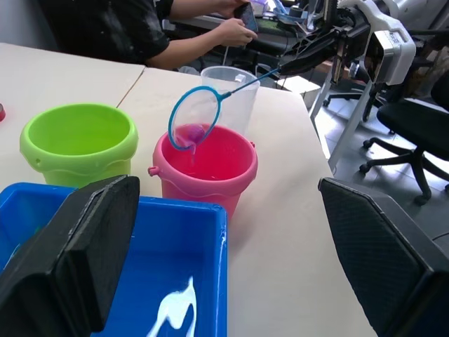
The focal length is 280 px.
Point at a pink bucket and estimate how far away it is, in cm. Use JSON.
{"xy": [219, 182], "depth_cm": 27.5}
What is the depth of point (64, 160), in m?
0.268
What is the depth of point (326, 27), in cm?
30.1
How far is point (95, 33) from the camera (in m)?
0.824
